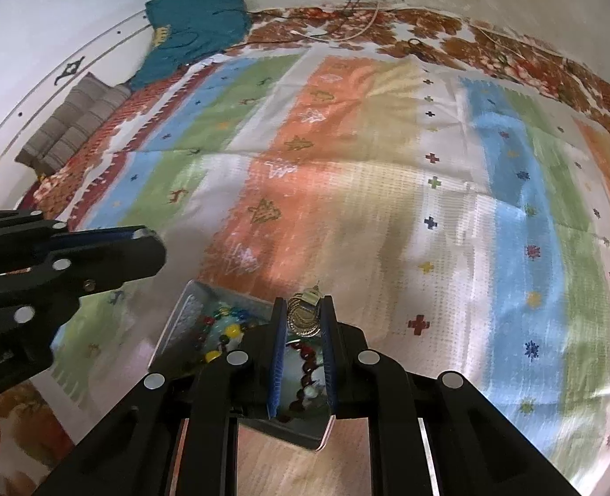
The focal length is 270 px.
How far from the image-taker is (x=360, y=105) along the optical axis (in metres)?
0.402

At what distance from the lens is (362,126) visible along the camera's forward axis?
372 millimetres

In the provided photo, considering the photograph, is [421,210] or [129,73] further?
[129,73]

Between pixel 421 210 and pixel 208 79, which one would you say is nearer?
pixel 421 210

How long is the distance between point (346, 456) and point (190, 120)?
561mm

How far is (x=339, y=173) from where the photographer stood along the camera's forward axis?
31.9 centimetres

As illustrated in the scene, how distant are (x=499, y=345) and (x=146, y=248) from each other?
0.948 feet

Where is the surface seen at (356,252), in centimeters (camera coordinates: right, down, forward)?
(5.3, 0.5, 27.5)

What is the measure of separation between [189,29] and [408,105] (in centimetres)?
79.4

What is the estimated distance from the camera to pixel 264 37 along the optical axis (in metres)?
0.646

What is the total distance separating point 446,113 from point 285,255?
359 mm

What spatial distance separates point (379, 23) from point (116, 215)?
85.1cm

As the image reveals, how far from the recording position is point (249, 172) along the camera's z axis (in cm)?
34.2

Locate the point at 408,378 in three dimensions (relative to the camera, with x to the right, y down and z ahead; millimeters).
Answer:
(31, 40, 72)

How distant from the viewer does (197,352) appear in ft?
0.745

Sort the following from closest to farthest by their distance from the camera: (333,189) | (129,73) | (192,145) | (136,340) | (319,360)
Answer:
(319,360), (136,340), (333,189), (192,145), (129,73)

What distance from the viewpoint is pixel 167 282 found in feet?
0.898

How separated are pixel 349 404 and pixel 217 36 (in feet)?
3.189

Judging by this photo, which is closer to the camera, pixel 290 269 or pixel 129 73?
pixel 290 269

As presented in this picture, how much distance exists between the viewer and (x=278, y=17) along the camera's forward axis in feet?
2.239

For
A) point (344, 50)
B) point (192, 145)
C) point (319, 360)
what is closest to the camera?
point (319, 360)

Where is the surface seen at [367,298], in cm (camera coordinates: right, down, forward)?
(5.9, 4.8, 25.0)

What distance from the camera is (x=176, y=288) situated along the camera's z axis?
0.269 metres
